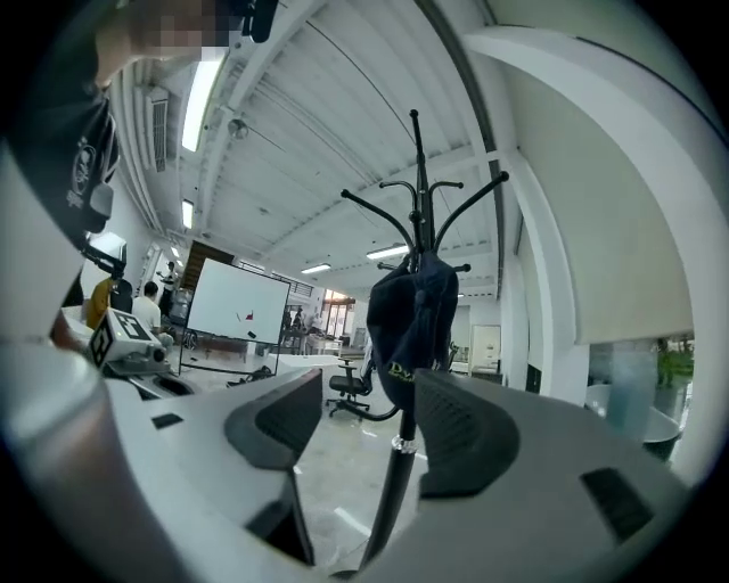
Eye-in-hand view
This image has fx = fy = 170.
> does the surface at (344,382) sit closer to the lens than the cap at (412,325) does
No.
